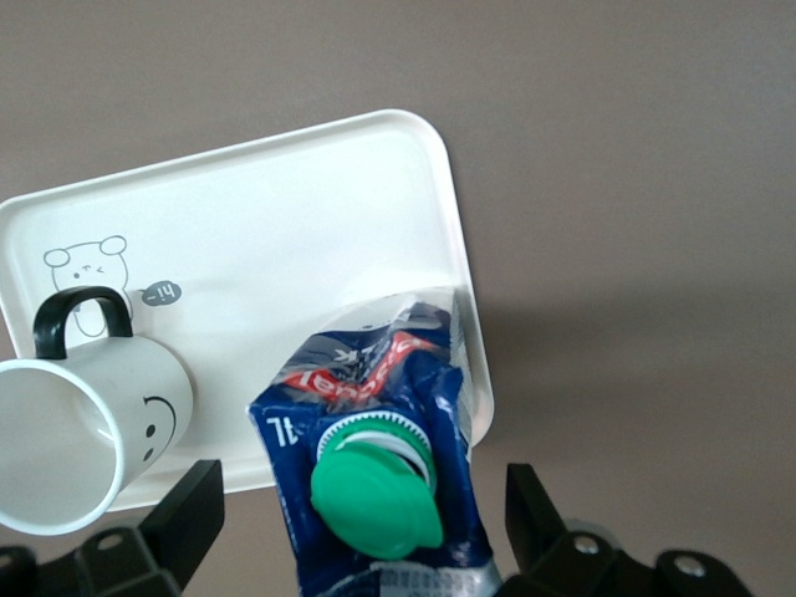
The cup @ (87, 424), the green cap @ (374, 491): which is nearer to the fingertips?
the green cap

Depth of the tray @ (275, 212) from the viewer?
approx. 0.309 m

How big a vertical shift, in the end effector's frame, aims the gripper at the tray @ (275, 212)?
0.099 m up

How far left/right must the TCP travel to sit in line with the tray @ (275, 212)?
0.069 m to the left

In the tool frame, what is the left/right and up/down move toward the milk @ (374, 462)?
0.004 m to the right and 0.027 m up

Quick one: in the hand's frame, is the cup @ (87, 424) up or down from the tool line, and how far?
0.043 m down

